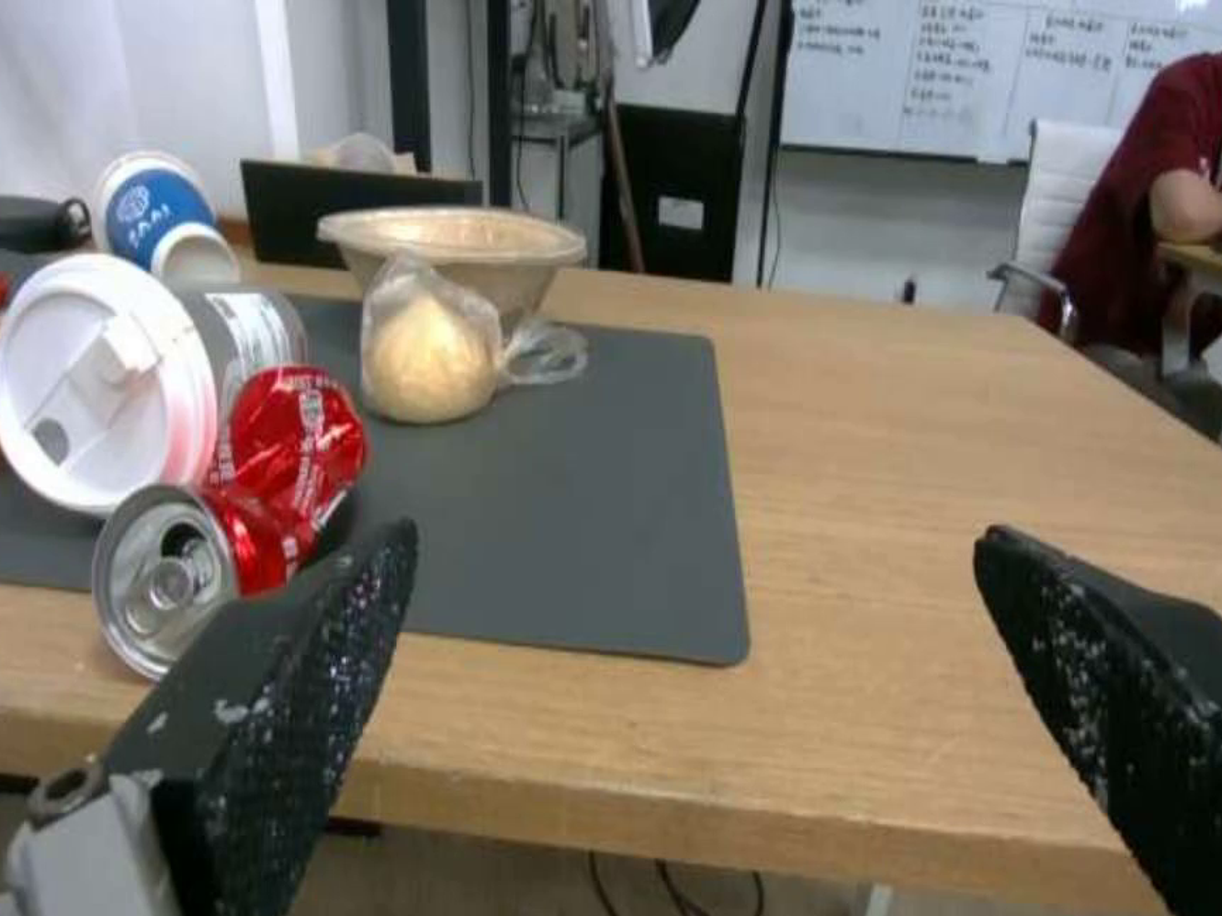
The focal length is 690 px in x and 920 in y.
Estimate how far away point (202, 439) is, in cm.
28.6
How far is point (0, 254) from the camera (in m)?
0.617
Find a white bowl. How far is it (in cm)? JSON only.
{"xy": [522, 266], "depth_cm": 46.5}
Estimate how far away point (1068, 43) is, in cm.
221.0
